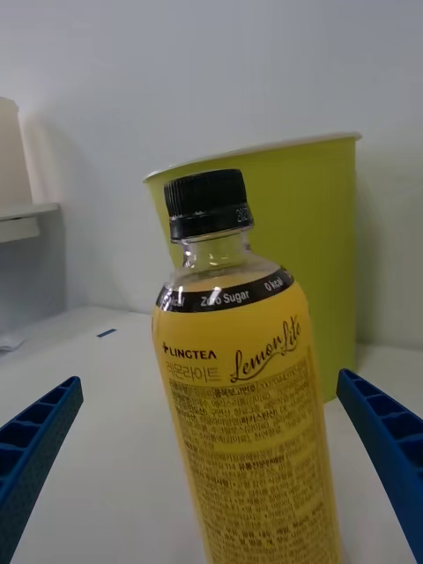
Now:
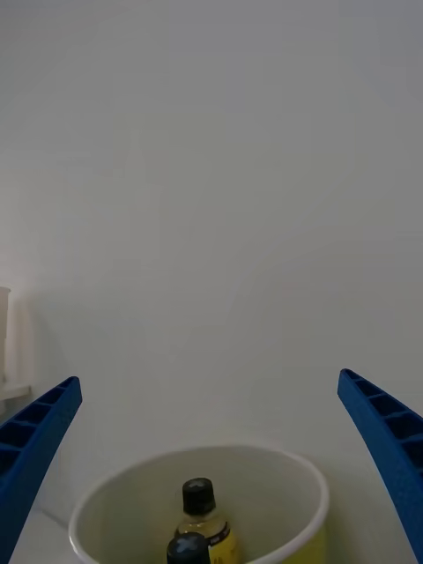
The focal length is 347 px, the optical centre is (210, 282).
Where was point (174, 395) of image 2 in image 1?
[204, 146]
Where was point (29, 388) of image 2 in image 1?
[58, 205]
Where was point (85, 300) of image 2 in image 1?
[100, 89]
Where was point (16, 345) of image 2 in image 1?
[36, 168]
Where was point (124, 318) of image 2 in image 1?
[146, 90]
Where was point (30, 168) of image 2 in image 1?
out of view
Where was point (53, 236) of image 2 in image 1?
[52, 27]
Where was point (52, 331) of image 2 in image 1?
[71, 139]
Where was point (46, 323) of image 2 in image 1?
[63, 133]
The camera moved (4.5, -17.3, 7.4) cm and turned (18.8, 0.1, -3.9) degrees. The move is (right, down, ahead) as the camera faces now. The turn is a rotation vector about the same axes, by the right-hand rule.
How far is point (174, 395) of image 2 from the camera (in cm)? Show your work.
Same point in image 1: (204, 146)
Lens distortion: small
Corrected for the turn = (204, 146) rotated by (-18.8, -0.1, 3.9) degrees = (209, 266)
Parallax in y = 266 − 395 = -129 px
Pixels from centre = 266 − 282 = -16 px
Depth = (focal length × move down − pixels from centre × move ahead) / parallax = (347 × (-17.3) − (-16) × 7.4) / (-129) = (-6003.1 − (-118.4)) / (-129) = -5884.7 / (-129) = 45.6 cm
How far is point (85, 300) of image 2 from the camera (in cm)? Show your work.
Same point in image 1: (100, 89)
Lens distortion: small
Corrected for the turn = (100, 89) rotated by (-18.8, -0.1, 3.9) degrees = (120, 213)
Parallax in y = 213 − 300 = -87 px
Pixels from centre = 213 − 282 = -69 px
Depth = (focal length × move down − pixels from centre × move ahead) / parallax = (347 × (-17.3) − (-69) × 7.4) / (-87) = (-6003.1 − (-510.6)) / (-87) = -5492.5 / (-87) = 63.1 cm
